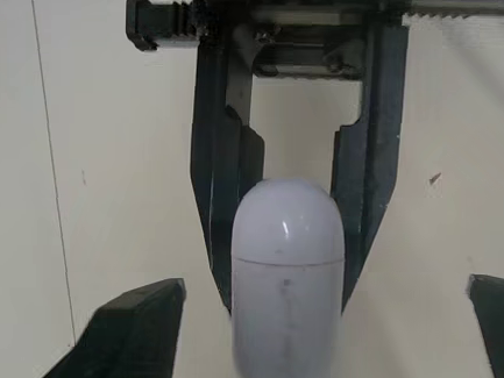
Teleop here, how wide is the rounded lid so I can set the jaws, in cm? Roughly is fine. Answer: Just about 2 cm.
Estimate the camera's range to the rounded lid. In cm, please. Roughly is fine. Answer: 8 cm from the camera.
